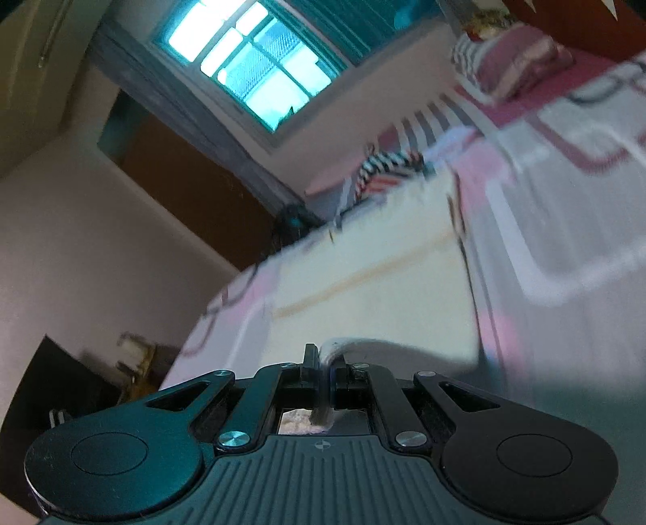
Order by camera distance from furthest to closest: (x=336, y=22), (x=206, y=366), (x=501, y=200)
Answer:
(x=336, y=22) > (x=206, y=366) > (x=501, y=200)

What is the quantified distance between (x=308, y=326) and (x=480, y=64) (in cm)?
133.3

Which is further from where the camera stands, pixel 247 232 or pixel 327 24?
pixel 247 232

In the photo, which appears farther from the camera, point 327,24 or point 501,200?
point 327,24

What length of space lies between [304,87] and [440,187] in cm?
182.8

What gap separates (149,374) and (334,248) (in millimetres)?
1865

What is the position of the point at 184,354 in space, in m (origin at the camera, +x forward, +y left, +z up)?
(0.817, 0.406, -0.226)

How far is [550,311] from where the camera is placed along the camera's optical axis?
213 mm

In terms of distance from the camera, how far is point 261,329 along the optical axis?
1.956 ft

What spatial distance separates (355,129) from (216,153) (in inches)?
39.50

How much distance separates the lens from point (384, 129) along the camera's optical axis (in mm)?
1803

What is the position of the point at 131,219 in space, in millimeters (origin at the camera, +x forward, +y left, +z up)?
(2325, 1732, 545)

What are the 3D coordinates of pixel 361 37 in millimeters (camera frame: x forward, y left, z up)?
(1472, -265, 1560)

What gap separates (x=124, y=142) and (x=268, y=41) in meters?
1.586

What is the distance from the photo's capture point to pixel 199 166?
7.245ft

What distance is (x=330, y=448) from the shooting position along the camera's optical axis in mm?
56

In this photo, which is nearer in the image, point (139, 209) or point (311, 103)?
point (311, 103)

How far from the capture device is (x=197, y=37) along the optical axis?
1548 millimetres

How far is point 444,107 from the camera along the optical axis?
4.516ft

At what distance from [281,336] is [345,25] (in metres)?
1.973

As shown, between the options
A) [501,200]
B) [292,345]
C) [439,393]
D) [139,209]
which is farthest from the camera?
[139,209]

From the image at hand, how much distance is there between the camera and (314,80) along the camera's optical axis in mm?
1751

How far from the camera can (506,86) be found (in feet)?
2.951
